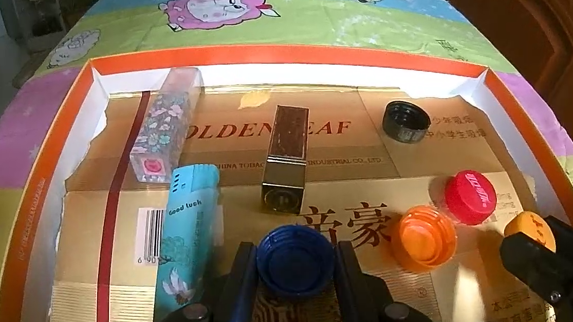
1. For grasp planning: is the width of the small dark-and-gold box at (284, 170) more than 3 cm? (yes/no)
no
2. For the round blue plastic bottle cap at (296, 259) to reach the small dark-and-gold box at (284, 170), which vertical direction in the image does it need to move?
up
